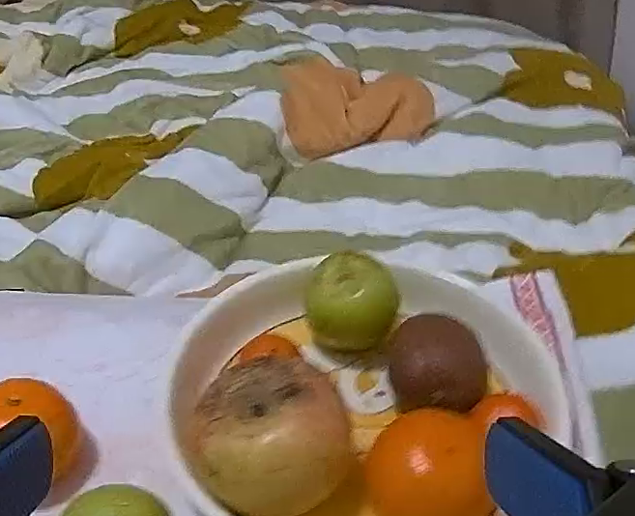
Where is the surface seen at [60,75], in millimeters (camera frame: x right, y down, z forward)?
(-410, -295, 1082)

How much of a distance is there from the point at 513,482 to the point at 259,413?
18.2 centimetres

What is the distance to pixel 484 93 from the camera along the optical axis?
101.4 cm

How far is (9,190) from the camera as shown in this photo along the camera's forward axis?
809 mm

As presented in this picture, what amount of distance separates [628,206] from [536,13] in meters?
0.776

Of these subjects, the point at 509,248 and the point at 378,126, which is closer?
the point at 509,248

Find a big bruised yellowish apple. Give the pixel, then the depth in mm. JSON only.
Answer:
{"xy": [267, 438], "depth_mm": 281}

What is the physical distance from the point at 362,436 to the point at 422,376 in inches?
1.74

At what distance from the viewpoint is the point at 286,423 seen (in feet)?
0.932

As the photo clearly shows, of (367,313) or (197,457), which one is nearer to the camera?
(197,457)

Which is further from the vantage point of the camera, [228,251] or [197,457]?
[228,251]

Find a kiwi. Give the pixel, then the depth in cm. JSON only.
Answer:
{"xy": [438, 363], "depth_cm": 34.5}

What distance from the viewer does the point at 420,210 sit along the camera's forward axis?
0.822 meters

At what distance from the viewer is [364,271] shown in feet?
1.238

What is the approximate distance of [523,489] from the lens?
0.117 metres

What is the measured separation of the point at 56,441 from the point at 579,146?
2.577ft

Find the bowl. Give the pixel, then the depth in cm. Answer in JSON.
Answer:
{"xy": [446, 292], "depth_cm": 40.5}

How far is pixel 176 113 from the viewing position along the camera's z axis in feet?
3.114

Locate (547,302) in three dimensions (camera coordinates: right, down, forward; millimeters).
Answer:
(147, 28, 444)

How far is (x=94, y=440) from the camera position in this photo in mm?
352

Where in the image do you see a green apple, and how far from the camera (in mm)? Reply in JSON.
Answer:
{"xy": [349, 298], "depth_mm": 373}
